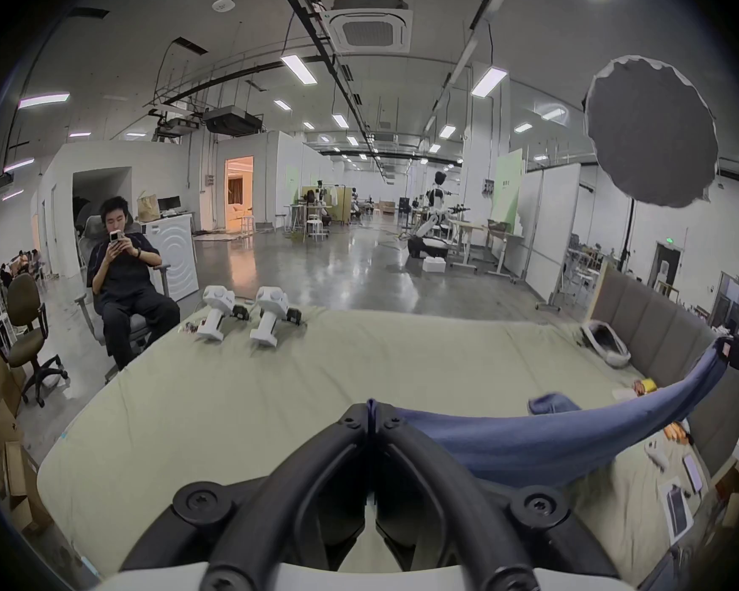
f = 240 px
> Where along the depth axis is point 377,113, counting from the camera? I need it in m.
6.13 m.
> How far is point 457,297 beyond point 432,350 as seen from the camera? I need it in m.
1.85 m.
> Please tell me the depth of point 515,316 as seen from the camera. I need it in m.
2.19 m.
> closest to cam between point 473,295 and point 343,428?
Point 343,428.
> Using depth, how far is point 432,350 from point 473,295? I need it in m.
2.20 m.
